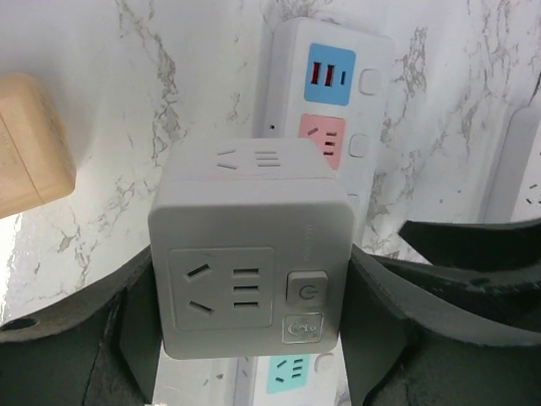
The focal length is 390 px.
From the camera's viewpoint, the closer of the surface at x=471, y=87 and the socket at x=332, y=109 is the socket at x=332, y=109.
The camera is separated from the surface at x=3, y=236 by 217 mm.
The surface at x=312, y=76 has a depth from the camera of 241 mm.
From the camera's viewpoint, the closer of the surface at x=50, y=159 and the surface at x=242, y=98 is the surface at x=50, y=159.
Relative to the camera, the surface at x=129, y=195 sits at a depth of 241 mm.
The surface at x=384, y=362 appears at a camera distance of 92 mm.
The distance separating the surface at x=384, y=362 and the socket at x=332, y=109 is roughly 188 mm.
